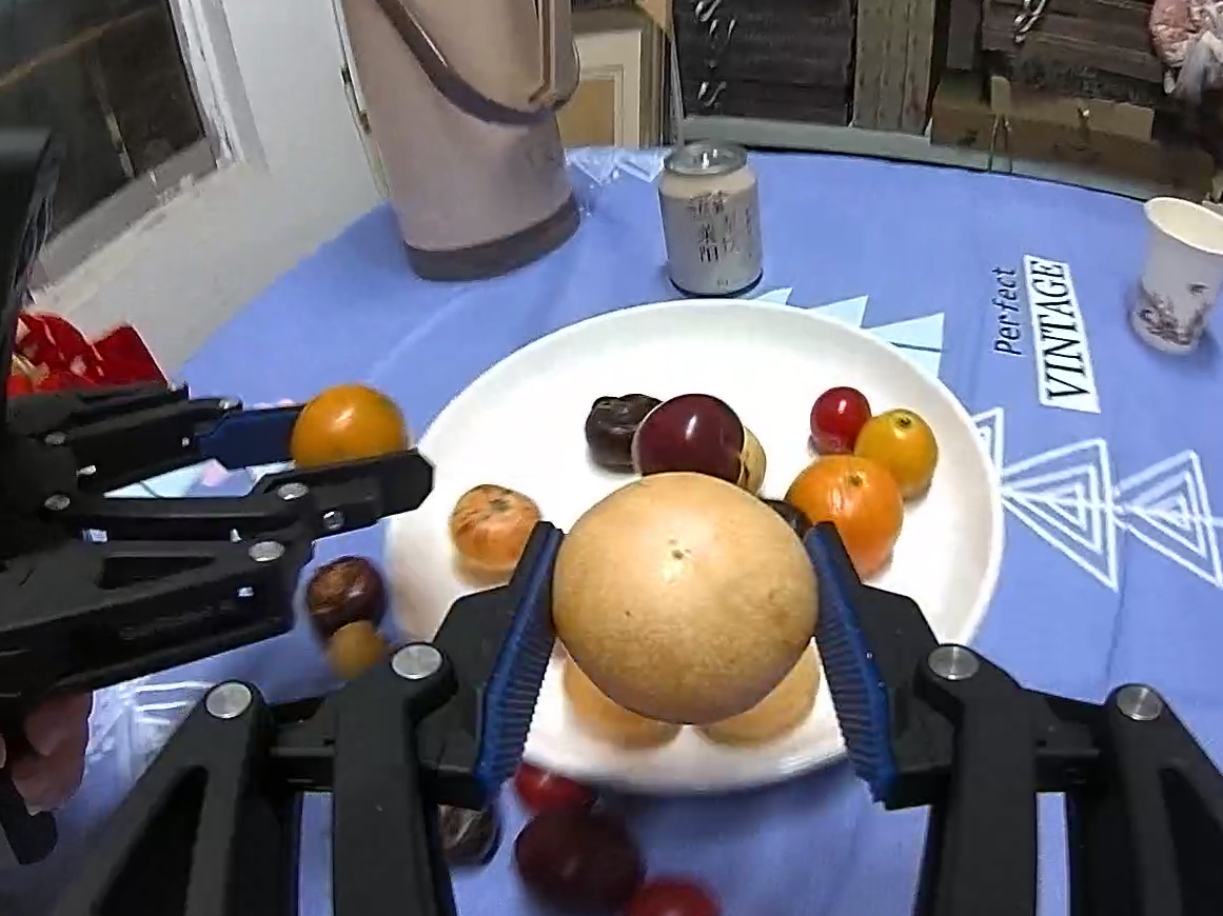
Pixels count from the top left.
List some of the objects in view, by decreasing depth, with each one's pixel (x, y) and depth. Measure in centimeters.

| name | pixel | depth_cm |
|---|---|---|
| beverage can | [708, 192] | 38.6 |
| white plate | [519, 425] | 32.6 |
| brown chestnut | [612, 423] | 29.9 |
| red cherry tomato | [837, 416] | 28.7 |
| brown chestnut | [346, 590] | 24.7 |
| red cherry tomato | [539, 791] | 17.8 |

